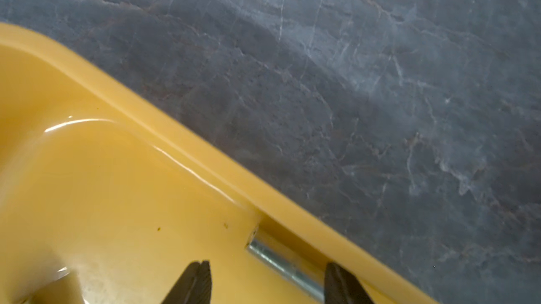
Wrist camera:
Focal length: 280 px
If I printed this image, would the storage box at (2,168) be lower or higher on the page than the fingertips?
In the image, the storage box at (2,168) appears higher than the fingertips.
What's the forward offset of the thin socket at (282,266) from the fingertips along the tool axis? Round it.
2cm more.
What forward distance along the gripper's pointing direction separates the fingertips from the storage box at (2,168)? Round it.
About 4cm along the axis.
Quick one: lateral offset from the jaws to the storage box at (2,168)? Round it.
Just about 12cm to the left.
